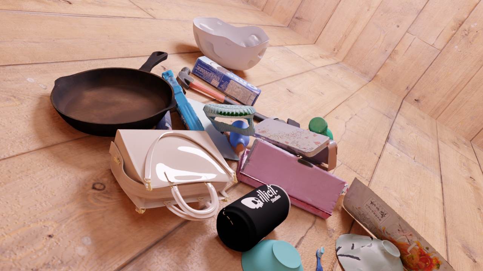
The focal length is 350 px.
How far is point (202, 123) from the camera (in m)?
0.80
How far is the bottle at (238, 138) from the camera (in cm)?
83.8
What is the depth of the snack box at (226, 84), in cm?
111.0
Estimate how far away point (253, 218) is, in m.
0.58
